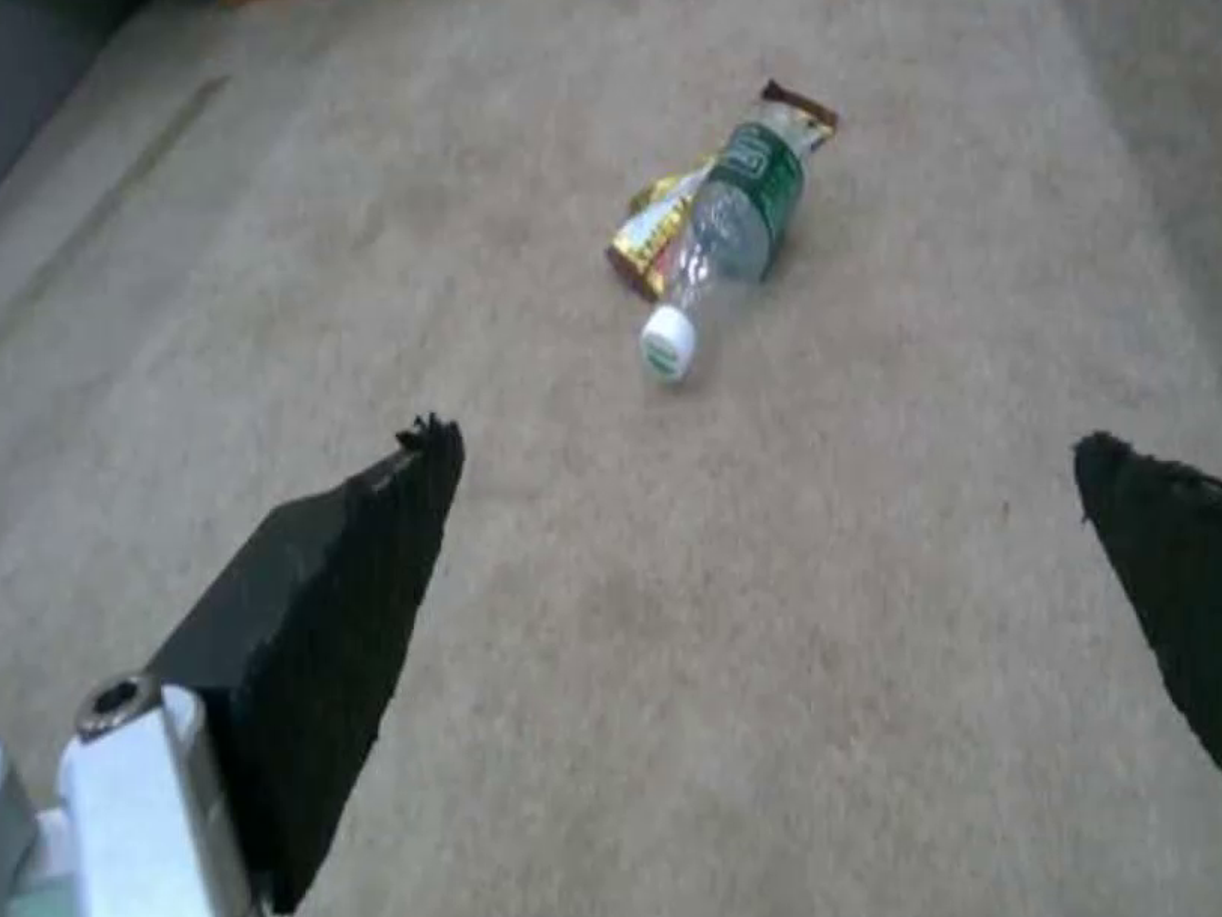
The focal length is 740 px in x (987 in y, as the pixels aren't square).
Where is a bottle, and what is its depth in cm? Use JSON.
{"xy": [726, 250], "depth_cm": 47.1}
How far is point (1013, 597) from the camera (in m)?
0.348
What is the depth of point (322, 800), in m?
0.080
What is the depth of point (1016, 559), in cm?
35.9
